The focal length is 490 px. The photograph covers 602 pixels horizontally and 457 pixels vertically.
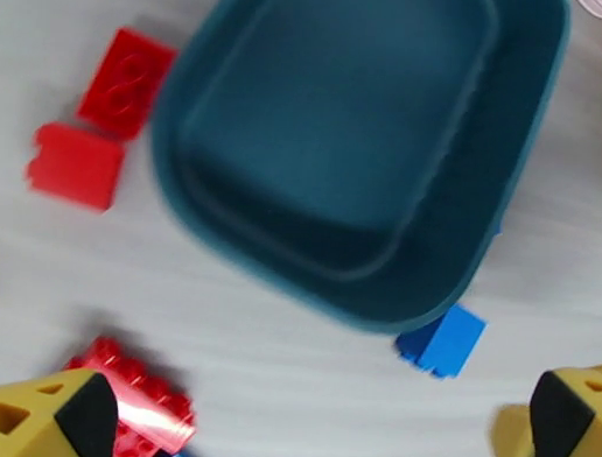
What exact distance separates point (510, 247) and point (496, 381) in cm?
9.8

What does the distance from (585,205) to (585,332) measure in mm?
108

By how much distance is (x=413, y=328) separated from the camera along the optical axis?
0.713 feet

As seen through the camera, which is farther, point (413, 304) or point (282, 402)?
point (282, 402)

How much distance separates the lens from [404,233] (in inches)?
11.05

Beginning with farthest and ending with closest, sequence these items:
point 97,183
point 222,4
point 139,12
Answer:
point 139,12, point 97,183, point 222,4

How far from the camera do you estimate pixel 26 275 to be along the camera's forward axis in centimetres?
22.2

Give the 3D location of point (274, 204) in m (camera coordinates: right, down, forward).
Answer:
(-0.014, -0.013, 0.259)

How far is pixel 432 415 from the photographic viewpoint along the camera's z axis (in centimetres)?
30.5

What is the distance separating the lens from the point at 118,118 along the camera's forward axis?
215mm

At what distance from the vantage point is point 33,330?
8.82 inches

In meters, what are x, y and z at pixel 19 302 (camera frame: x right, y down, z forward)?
(-0.146, 0.042, 0.221)

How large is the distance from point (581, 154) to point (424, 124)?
0.155m

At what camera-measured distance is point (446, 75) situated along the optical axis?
287 mm

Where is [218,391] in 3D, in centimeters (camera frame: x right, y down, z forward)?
(-4.5, 9.0, 25.8)

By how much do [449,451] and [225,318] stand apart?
0.193 meters

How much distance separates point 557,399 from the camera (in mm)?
85

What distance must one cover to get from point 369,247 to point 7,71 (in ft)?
0.726

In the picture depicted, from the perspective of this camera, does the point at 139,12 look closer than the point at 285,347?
Yes

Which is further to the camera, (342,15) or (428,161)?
(428,161)

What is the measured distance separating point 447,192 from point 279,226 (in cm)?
9.7

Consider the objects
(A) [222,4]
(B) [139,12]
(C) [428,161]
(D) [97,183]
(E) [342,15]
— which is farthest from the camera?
(C) [428,161]

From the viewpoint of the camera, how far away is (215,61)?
0.790 ft
